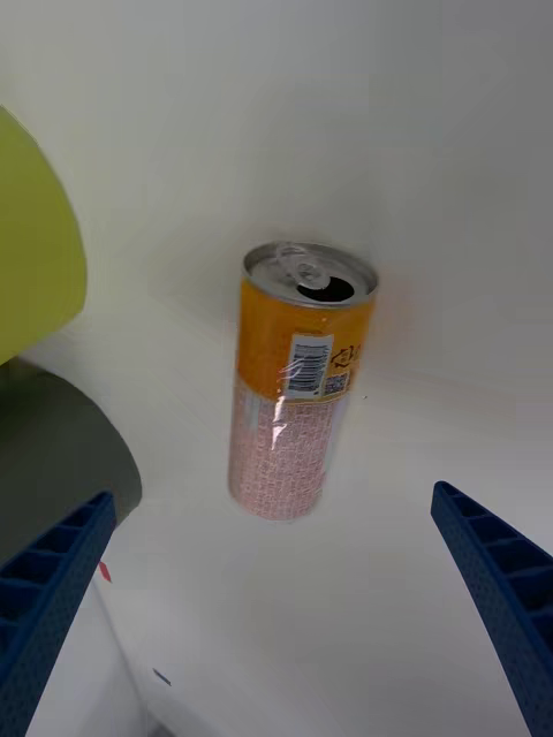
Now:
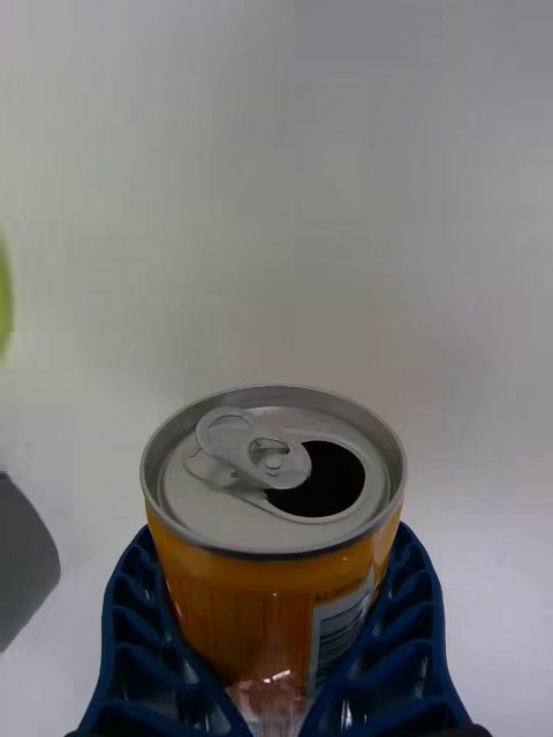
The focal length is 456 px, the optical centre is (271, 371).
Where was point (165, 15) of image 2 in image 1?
[144, 28]
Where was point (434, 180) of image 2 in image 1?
[339, 115]
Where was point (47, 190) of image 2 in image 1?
[91, 176]
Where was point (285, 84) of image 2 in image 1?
[227, 62]
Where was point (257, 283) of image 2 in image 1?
[236, 222]
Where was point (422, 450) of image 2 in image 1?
[376, 344]
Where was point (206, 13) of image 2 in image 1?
[169, 20]
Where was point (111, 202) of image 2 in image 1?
[132, 176]
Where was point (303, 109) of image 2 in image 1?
[242, 79]
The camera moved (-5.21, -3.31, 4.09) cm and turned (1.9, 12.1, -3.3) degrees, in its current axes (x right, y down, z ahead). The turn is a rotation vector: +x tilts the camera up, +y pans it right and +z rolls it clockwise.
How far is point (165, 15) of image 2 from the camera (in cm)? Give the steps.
Match in image 1: (144, 28)
Lens distortion: too large to triangulate
Depth by eye: about 14.0 cm
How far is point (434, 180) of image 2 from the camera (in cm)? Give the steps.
Match in image 1: (339, 115)
Lens distortion: small
With the camera's turn undone = (339, 115) rotated by (-1.9, -12.1, 3.3) degrees = (256, 139)
Shift in x = 256 - 434 = -178 px
Pixels from centre = 256 - 271 = -15 px
Depth = (focal length * move right - pixels from centre * move ahead) / shift = (456 * (-5.21) - (-15) * 4.09) / (-178) = (-2375.76 - (-61.35)) / (-178) = -2314.41 / (-178) = 13.0 cm
